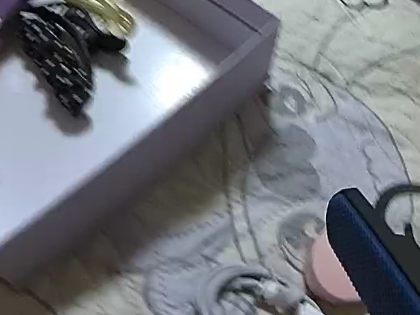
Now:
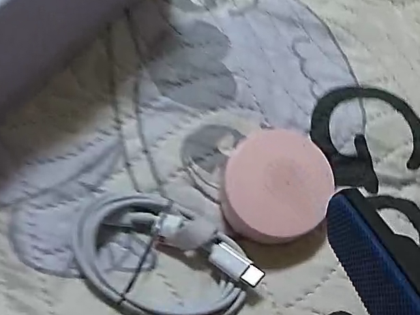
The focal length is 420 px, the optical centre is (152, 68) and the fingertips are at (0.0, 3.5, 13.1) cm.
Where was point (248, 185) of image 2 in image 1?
[329, 261]
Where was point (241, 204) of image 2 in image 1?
[323, 276]
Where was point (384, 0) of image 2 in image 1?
out of view
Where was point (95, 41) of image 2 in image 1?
[213, 138]
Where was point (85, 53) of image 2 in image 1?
[205, 148]
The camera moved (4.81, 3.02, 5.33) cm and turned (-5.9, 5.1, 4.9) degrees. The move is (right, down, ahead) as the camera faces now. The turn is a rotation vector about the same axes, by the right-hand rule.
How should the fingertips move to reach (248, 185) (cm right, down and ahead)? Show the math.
In image 1: (329, 261)
Lens distortion: too large to triangulate
Depth: about 16.7 cm
Right of the camera: about 4.0 cm
Down from the camera: about 4.9 cm
Offset = (right, down, depth) - fingertips = (4.0, 4.9, 16.7) - (0.0, 3.5, 13.1) = (4.0, 1.4, 3.6) cm
If I closed now, would that point be between the fingertips? no
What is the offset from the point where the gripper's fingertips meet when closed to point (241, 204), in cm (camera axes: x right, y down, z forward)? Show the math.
In image 1: (323, 276)
Lens distortion: too large to triangulate
Depth: about 16.3 cm
Right of the camera: about 3.7 cm
Down from the camera: about 5.6 cm
Offset = (right, down, depth) - fingertips = (3.7, 5.6, 16.3) - (0.0, 3.5, 13.1) = (3.7, 2.1, 3.2) cm
If I closed now, would that point be between the fingertips? no
